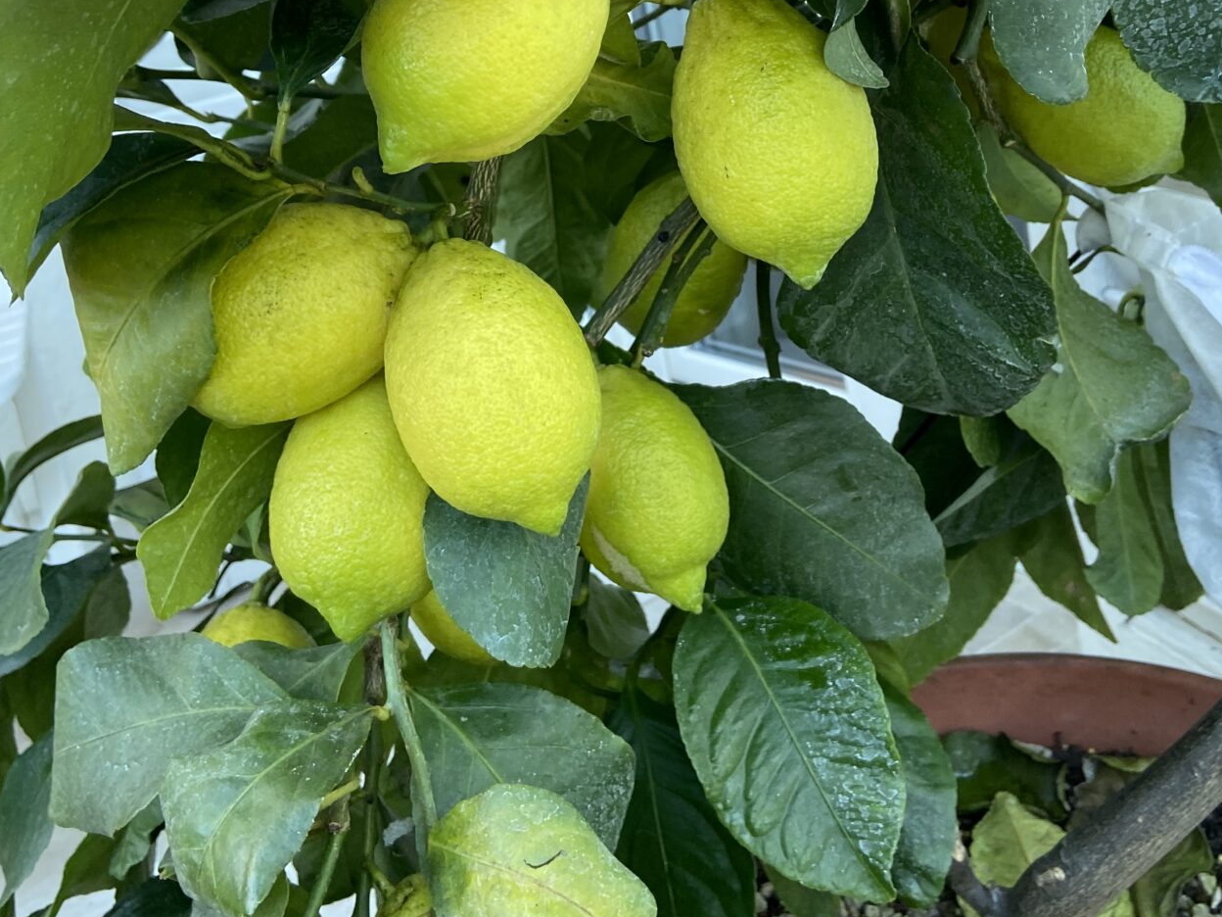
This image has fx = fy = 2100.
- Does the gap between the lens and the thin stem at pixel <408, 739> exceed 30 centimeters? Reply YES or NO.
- YES
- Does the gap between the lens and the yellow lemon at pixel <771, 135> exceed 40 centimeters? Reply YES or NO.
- YES
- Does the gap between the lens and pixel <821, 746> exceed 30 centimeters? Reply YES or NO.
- YES
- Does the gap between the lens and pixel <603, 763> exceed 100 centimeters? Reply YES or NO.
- NO
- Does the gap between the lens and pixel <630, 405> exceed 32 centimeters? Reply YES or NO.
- YES
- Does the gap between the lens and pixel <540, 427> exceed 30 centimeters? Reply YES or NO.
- YES
